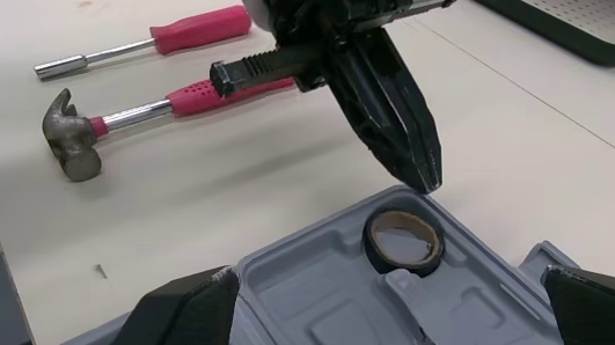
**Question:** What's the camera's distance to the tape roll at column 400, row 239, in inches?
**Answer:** Around 9.7 in.

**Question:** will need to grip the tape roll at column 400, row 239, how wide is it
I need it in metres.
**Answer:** roughly 0.043 m

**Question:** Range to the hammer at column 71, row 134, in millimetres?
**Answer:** Estimated at 267 mm.

